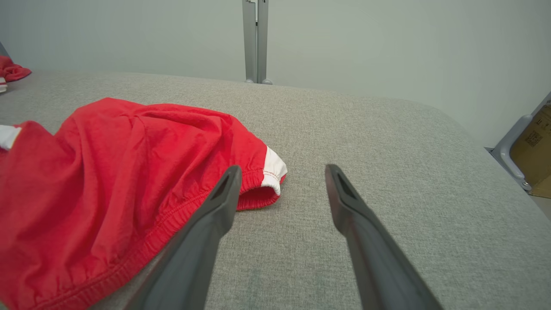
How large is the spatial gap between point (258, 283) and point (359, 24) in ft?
2.196

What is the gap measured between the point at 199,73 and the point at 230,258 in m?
0.695

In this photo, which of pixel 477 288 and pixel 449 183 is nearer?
pixel 477 288

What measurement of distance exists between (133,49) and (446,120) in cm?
87.4

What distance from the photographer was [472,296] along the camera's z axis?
0.155 m

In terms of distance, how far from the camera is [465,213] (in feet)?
0.695

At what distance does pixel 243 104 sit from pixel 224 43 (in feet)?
1.409

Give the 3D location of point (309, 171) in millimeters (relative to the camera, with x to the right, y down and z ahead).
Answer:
(38, 20, 234)

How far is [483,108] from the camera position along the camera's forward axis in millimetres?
674

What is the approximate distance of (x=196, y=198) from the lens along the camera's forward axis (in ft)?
0.577

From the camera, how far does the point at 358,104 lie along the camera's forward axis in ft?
1.220

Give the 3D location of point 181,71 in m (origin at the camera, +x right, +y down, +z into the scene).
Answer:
(-0.322, -0.279, 0.719)

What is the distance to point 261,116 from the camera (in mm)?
307

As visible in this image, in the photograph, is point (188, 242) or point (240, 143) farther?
point (240, 143)

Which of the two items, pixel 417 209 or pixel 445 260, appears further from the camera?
pixel 417 209

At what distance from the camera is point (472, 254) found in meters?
0.180

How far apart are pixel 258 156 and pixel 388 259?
0.453ft

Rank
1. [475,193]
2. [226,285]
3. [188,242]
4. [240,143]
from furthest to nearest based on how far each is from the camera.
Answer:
1. [475,193]
2. [240,143]
3. [226,285]
4. [188,242]

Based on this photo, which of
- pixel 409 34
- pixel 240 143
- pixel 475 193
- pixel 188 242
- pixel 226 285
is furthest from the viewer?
pixel 409 34

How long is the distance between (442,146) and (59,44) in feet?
3.641

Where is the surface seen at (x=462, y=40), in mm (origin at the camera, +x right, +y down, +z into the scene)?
(502, -304, 549)

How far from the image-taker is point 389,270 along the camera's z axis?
5.9 cm

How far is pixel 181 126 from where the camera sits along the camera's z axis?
0.199m
